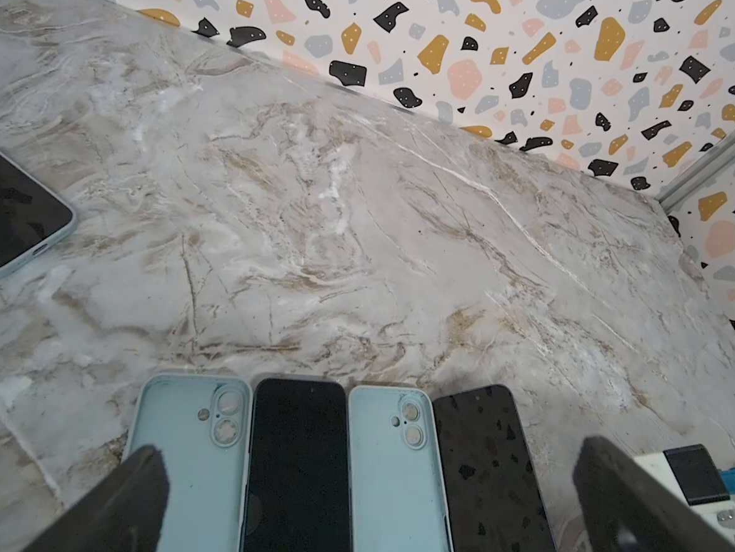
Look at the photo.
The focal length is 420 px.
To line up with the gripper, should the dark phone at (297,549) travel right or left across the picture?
Right.

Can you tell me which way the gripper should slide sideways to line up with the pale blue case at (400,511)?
Right.

